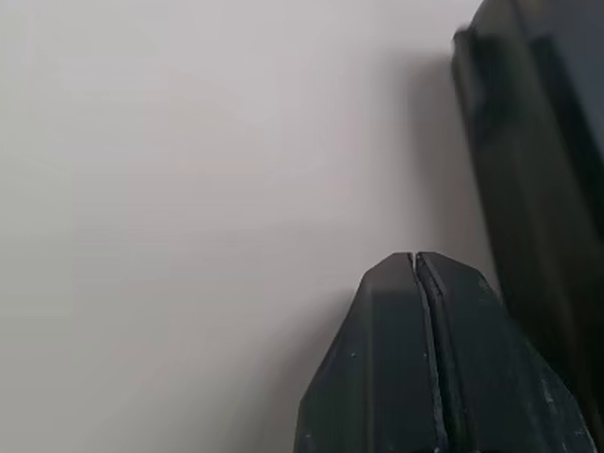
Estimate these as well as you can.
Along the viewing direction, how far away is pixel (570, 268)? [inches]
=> 3.6 in or so.
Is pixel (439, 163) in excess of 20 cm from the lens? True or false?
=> false
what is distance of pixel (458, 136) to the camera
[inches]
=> Close to 5.3 in.
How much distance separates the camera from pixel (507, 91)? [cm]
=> Pixel (507, 91) sits about 11.7 cm away.
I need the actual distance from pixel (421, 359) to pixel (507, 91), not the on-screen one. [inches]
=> Just about 2.9 in.
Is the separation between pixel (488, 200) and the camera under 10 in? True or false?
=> true
